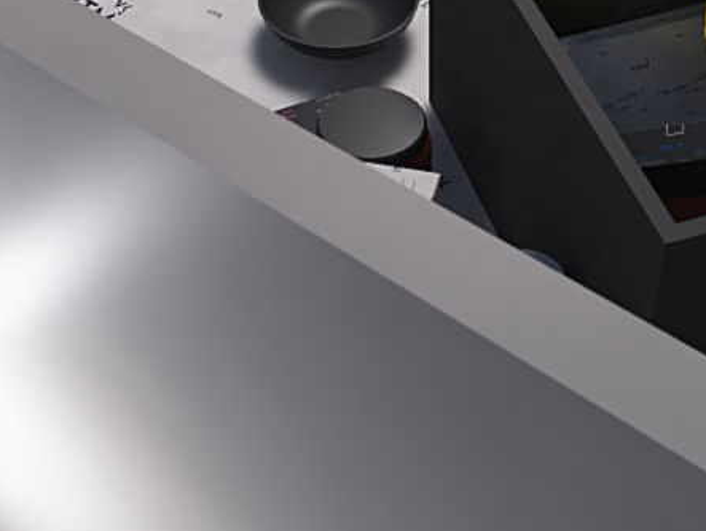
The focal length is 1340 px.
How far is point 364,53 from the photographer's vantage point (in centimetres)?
109.1

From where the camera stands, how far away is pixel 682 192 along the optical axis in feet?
2.759

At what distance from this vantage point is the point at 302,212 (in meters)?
0.251

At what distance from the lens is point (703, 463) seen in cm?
21.1

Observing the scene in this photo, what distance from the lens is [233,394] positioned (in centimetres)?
32.0

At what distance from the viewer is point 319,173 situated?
0.258m

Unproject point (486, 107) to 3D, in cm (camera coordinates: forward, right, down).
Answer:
(93.0, 9.4, -11.0)

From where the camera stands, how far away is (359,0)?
1.168 metres

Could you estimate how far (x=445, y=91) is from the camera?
102.8 cm
